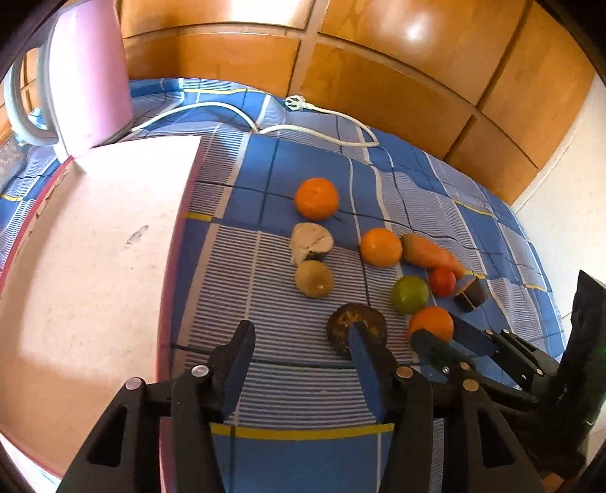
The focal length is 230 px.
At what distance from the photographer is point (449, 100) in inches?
13.63

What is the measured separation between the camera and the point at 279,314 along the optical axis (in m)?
0.153

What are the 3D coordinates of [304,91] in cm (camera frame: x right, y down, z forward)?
(0.4, -29.3, 36.8)

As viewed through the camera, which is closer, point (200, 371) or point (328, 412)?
point (200, 371)

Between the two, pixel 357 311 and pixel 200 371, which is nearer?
pixel 200 371

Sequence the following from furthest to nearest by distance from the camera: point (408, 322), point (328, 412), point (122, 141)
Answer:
point (122, 141), point (408, 322), point (328, 412)

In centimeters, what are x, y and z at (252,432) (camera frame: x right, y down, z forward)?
(-2.9, 10.5, 10.0)

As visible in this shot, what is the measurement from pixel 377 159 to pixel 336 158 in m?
0.080

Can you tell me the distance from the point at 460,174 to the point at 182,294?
58.1cm

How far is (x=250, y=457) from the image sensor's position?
0.291 ft

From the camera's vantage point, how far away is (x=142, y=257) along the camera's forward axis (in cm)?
14.5

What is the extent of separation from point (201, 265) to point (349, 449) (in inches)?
6.42

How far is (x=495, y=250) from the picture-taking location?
29.5 cm

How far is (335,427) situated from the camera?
11.1 cm

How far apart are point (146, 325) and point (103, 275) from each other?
0.193 feet

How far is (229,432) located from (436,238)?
292 mm

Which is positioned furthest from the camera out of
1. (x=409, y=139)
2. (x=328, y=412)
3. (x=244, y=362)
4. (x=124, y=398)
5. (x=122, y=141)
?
(x=409, y=139)

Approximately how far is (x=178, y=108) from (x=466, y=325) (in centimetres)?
45.1

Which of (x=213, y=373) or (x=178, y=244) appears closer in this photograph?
(x=213, y=373)

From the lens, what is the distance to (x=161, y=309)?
0.330 feet

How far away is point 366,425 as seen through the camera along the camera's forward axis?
0.115 metres

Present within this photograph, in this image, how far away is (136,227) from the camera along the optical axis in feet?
0.518

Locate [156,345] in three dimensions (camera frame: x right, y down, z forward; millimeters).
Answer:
(-71, 46, 89)
